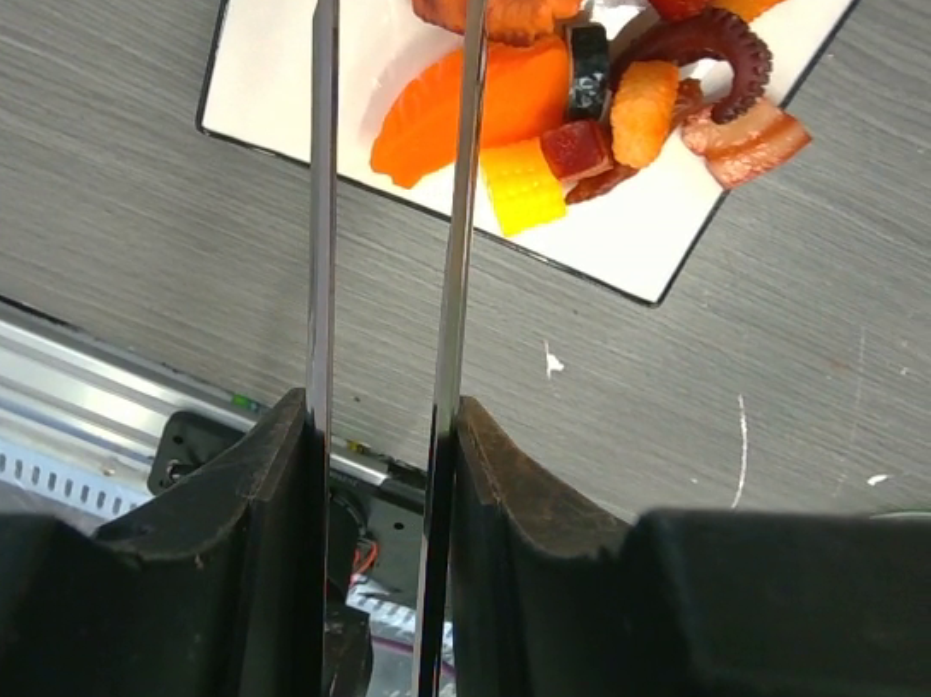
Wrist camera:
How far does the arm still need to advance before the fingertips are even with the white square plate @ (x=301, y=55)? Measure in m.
0.164 m
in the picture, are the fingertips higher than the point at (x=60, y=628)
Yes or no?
yes
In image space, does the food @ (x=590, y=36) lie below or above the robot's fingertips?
above
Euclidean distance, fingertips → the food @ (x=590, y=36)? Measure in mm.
158 mm
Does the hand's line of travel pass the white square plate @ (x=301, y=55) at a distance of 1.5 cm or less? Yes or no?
no
